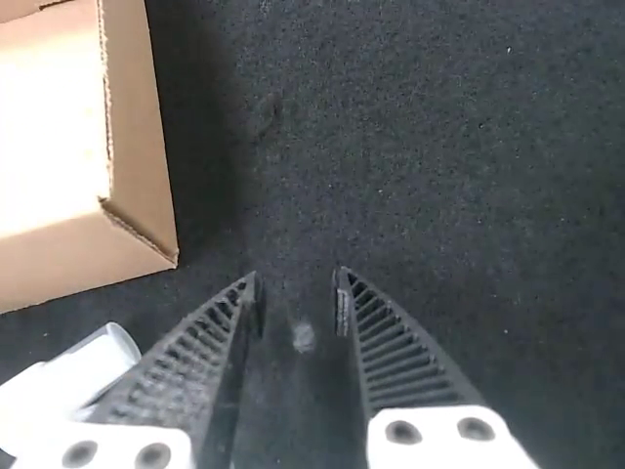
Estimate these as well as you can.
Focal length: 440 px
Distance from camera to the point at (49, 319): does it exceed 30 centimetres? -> No.
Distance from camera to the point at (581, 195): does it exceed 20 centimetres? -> No.
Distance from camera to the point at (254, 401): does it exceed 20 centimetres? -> No.
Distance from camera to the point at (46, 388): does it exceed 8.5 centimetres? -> Yes.
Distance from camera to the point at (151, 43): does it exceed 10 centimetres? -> Yes.
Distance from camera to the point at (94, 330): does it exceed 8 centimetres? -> Yes.
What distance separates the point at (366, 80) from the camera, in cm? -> 17.3
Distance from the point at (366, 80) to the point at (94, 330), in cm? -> 13.5
